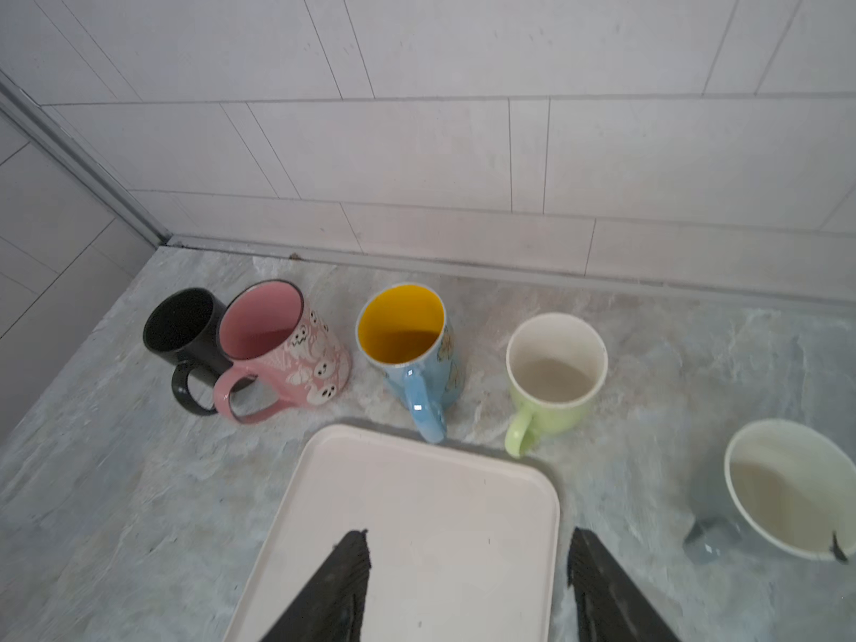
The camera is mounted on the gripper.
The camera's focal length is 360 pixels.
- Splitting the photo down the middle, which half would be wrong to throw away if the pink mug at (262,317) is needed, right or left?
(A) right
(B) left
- B
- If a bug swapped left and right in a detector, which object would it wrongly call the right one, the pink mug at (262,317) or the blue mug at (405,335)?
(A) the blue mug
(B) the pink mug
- B
